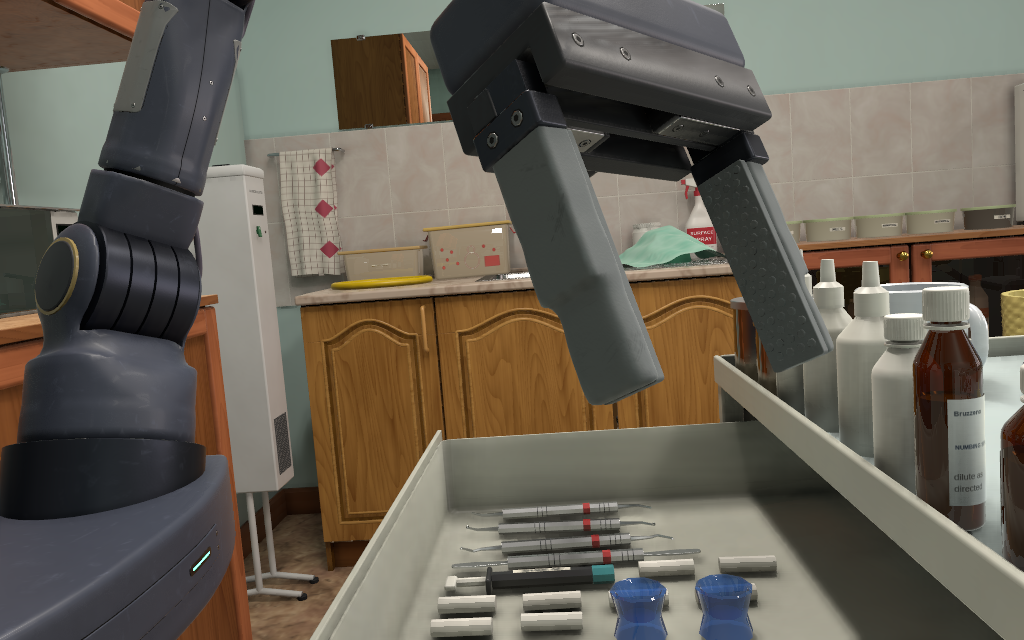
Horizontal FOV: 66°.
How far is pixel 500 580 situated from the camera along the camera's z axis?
546 millimetres

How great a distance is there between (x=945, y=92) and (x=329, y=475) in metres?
2.408

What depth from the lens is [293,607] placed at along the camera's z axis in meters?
2.188

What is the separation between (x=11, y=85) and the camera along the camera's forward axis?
162.9 centimetres

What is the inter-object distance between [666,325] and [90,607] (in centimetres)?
193.6

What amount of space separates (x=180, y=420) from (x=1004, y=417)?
2.074 ft

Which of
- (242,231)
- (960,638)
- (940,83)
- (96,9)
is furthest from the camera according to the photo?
(940,83)

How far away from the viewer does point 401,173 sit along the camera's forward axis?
2.833 m

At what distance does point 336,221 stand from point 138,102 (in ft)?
7.038

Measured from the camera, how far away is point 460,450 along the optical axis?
71.8 cm

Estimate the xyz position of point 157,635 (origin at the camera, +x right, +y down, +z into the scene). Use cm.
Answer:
(-23.8, 21.2, 53.1)

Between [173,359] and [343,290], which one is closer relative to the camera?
[173,359]

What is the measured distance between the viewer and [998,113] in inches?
106.43

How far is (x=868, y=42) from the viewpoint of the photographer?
2.711 m

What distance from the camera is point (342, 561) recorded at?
8.010ft

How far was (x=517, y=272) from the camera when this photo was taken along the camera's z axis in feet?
8.978

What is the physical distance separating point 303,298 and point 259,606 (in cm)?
87.4

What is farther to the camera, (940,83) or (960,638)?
(940,83)

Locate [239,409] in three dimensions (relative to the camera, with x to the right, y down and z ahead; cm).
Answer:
(-75.1, 24.7, 217.6)

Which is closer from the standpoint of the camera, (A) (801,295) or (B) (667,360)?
(A) (801,295)

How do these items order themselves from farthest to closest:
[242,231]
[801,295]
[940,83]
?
[940,83] > [242,231] > [801,295]

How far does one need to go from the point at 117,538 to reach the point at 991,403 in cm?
61.9

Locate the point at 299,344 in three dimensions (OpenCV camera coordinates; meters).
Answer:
(-0.788, 0.091, 2.927)
